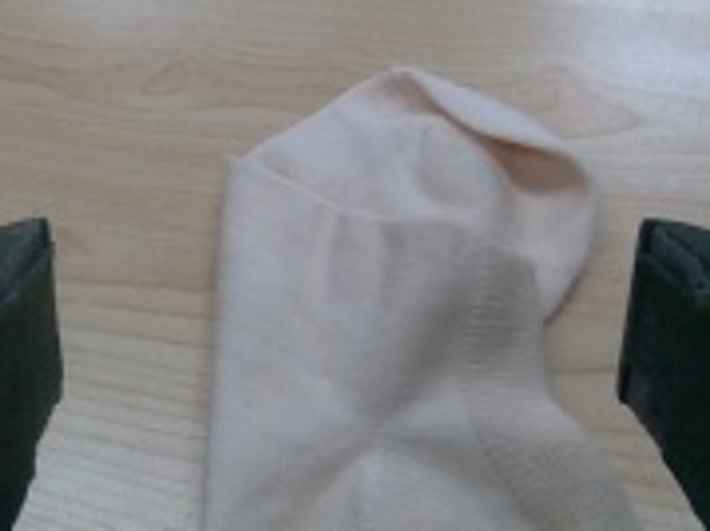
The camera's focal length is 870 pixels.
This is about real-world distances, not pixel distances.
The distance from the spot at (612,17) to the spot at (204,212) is 123 millimetres.
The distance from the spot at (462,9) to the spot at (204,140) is 83 millimetres.
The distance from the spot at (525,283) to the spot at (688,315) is 91 millimetres.
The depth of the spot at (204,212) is 211 millimetres.
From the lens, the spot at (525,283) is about 181 millimetres away.
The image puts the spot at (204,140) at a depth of 225 millimetres.
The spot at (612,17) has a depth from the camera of 239 millimetres.
